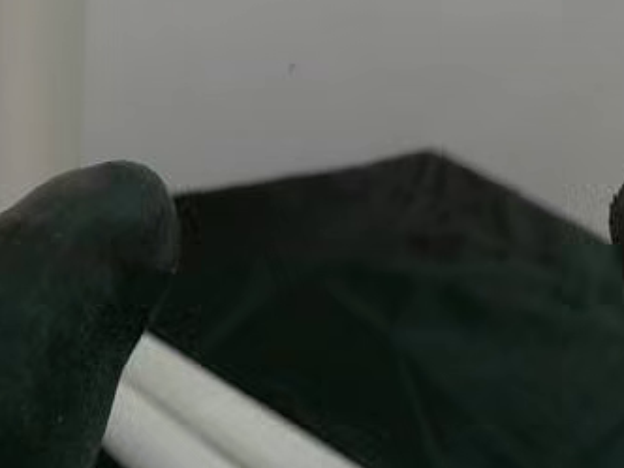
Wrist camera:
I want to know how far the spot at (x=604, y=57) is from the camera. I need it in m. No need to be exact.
0.81 metres
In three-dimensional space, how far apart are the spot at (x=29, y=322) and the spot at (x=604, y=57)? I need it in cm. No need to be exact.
85 centimetres
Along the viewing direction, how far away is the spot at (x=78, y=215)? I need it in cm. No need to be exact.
8 centimetres
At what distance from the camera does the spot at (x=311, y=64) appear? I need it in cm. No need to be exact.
55 centimetres
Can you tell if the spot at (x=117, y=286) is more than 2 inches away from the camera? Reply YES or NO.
YES
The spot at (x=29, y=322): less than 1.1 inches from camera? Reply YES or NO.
NO
